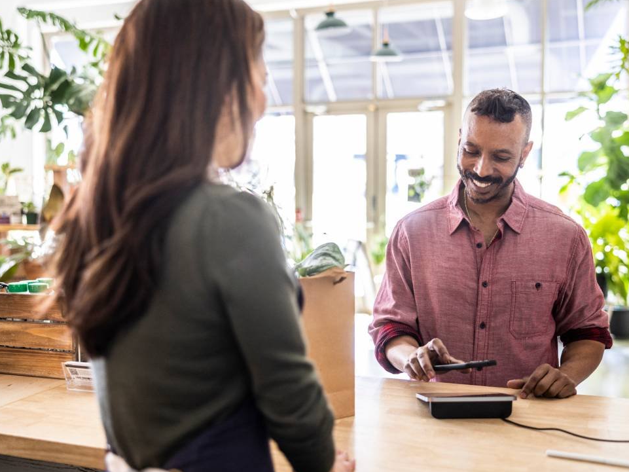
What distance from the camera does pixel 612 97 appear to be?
6449 mm

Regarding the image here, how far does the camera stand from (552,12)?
292 inches

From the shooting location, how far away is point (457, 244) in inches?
77.1

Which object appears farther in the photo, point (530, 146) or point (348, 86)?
point (348, 86)

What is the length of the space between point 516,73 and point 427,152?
4.43 ft

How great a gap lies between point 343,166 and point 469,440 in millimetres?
7047

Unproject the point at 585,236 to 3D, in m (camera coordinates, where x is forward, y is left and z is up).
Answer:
(1.93, -0.80, 0.00)

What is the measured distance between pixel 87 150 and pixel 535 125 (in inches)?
279

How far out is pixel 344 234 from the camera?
8153 millimetres

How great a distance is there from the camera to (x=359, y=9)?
7.89 metres

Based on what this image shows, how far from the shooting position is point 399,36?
8.07 metres

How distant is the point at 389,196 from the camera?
26.2ft

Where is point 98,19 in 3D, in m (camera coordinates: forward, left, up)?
(8.65, 2.83, 2.83)

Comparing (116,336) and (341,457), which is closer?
(116,336)

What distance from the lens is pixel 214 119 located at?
34.7 inches

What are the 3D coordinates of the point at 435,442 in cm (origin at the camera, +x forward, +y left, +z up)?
(123, -23, -39)

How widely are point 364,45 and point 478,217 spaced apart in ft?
21.6

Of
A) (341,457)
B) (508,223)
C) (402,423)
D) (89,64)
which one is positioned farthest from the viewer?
(89,64)

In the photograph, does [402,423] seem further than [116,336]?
Yes

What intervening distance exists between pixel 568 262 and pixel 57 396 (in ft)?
4.66

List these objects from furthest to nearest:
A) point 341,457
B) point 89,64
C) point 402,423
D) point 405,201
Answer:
point 405,201, point 89,64, point 402,423, point 341,457

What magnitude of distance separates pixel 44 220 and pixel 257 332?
1.35 metres

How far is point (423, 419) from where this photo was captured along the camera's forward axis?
1377 millimetres
